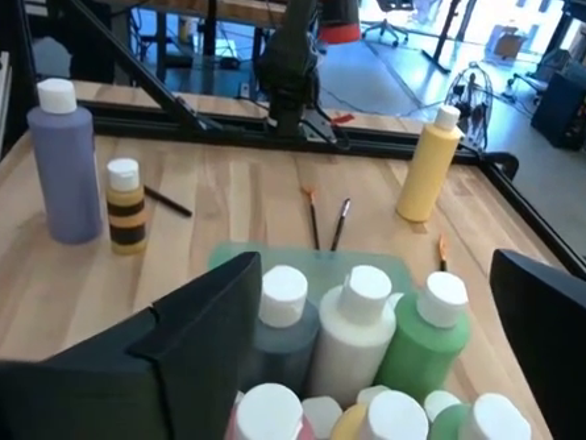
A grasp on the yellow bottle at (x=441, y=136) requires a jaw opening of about 0.048 m.
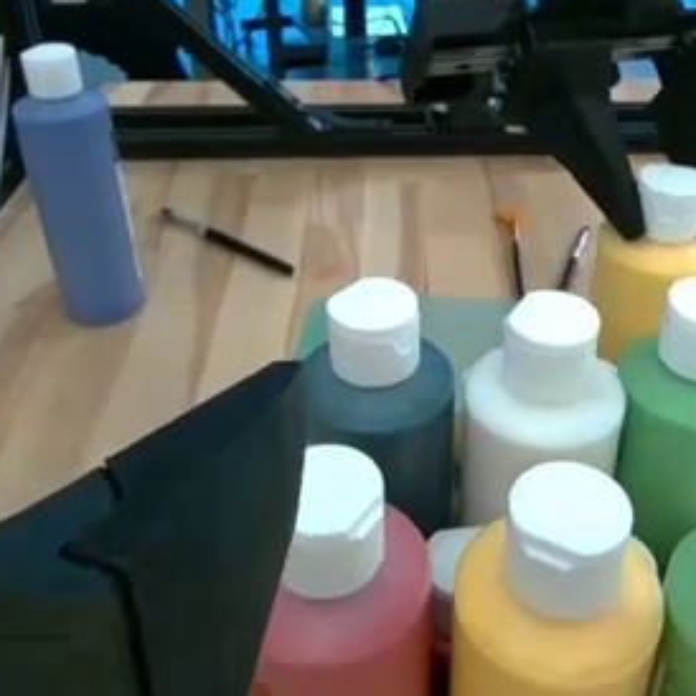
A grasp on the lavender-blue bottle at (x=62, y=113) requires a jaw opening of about 0.048 m.
